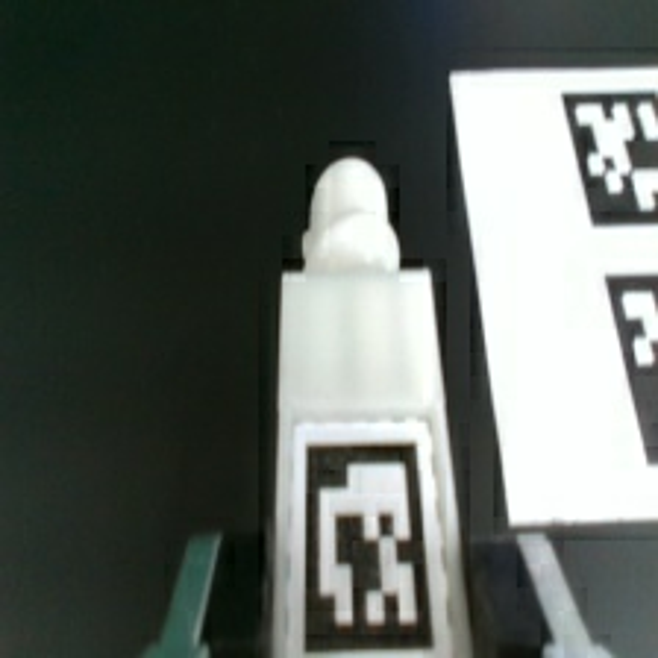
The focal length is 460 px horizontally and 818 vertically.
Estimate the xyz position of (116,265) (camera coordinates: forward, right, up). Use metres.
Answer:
(0.201, -0.094, 0.014)

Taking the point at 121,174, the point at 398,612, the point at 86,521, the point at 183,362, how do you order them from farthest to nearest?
the point at 121,174
the point at 183,362
the point at 86,521
the point at 398,612

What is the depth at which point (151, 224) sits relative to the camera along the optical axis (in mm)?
208

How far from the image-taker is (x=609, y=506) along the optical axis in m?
0.167

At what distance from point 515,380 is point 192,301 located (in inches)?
5.23

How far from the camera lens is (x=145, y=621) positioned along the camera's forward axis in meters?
0.155

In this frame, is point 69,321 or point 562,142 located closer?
point 69,321

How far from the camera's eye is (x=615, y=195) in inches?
8.33

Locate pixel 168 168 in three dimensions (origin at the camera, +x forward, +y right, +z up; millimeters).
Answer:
(219, -78, 41)

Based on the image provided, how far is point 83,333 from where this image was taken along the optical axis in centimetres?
19.1

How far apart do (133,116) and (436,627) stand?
212 millimetres

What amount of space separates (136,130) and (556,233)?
0.198 m

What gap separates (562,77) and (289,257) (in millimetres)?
150

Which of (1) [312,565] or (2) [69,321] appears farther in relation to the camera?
(2) [69,321]

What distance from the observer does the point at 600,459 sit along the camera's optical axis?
172 mm

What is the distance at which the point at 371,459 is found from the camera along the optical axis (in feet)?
0.264

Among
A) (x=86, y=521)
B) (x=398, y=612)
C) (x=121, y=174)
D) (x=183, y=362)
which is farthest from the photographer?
(x=121, y=174)

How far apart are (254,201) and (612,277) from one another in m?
0.157

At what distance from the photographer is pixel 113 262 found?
20.2 centimetres

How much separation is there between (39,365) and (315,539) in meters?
0.159

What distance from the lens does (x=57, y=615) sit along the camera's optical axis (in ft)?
0.512

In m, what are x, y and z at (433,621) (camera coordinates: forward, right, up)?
(0.072, 0.015, -0.026)

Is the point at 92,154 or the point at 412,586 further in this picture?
the point at 92,154
